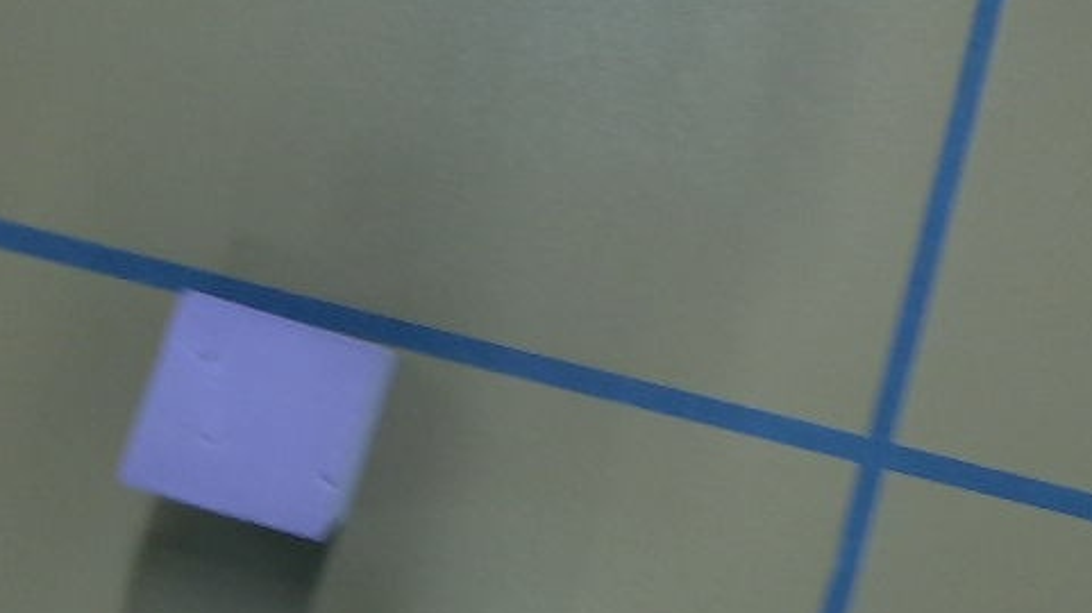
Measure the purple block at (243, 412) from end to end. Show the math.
Physical size ≈ 6.7 cm
Edge pixels: (148, 384), (365, 449)
Size in pixels = √((365 - 148)² + (449 - 384)²) = 227 px
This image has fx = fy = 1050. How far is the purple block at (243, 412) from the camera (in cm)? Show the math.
Depth = focal length · physical size / size in pixels = 1050 · 6.7 / 227 = 31.0 cm
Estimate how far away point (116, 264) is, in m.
0.373
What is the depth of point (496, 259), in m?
0.383
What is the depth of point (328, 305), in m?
0.379
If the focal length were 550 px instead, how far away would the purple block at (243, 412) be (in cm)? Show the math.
Depth = focal length · physical size / size in pixels = 550 · 6.7 / 227 = 16.2 cm
